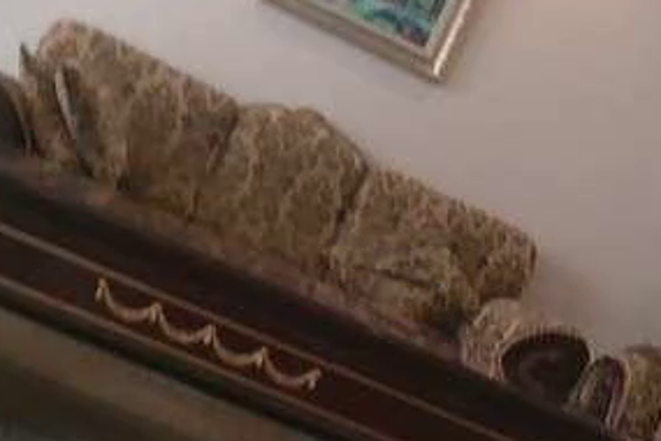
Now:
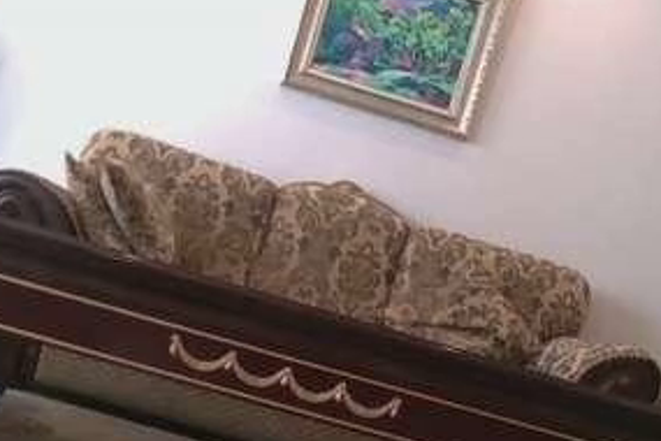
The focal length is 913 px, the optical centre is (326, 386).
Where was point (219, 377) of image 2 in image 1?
[143, 327]
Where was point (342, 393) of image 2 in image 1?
[263, 358]
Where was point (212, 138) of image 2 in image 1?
[178, 42]
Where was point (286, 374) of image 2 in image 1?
[210, 333]
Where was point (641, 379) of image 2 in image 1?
[568, 357]
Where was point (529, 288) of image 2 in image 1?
[477, 246]
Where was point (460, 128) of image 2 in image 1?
[434, 71]
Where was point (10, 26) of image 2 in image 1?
out of view
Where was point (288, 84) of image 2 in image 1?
out of view
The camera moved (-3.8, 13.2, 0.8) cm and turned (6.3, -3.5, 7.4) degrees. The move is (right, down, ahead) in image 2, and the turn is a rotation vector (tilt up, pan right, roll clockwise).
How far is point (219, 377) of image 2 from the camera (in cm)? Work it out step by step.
In image 1: (143, 327)
Lens distortion: small
Without the rotation = (143, 327) rotated by (-6.3, 3.5, -7.4) degrees = (201, 448)
Disparity in y = 448 - 377 = 71 px
Pixels from centre = 448 - 386 = 62 px
Depth = (focal length * move down - pixels from centre * move ahead) / disparity = (913 * 13.2 - 62 * 0.8) / 71 = (12051.6 - 49.6) / 71 = 12002 / 71 = 169.0 cm
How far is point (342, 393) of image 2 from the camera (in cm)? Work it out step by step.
In image 1: (263, 358)
Lens distortion: small
Without the rotation = (263, 358) rotated by (-6.3, 3.5, -7.4) degrees = (322, 463)
Disparity in y = 463 - 393 = 70 px
Pixels from centre = 463 - 386 = 77 px
Depth = (focal length * move down - pixels from centre * move ahead) / disparity = (913 * 13.2 - 77 * 0.8) / 70 = (12051.6 - 61.6) / 70 = 11990 / 70 = 171.3 cm
